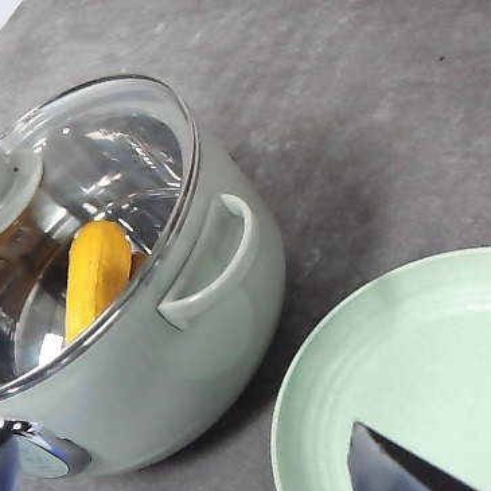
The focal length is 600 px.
Lateral offset, tool tip to the corn at pixel (96, 276)? Probably 5.7cm to the left.
fingertips—the plate at pixel (456, 390) distance? The gap is 23.7cm.
